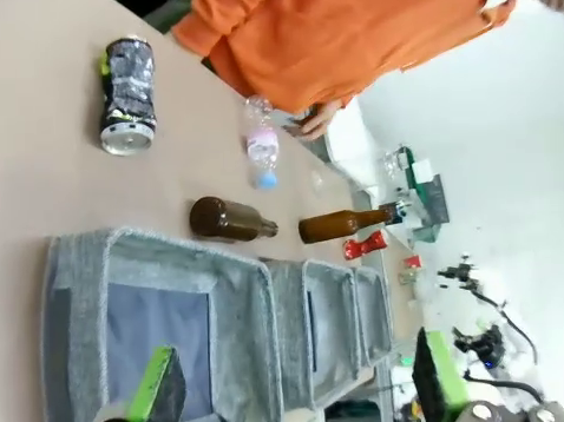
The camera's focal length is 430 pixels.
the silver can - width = 55 millimeters
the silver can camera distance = 436 millimeters
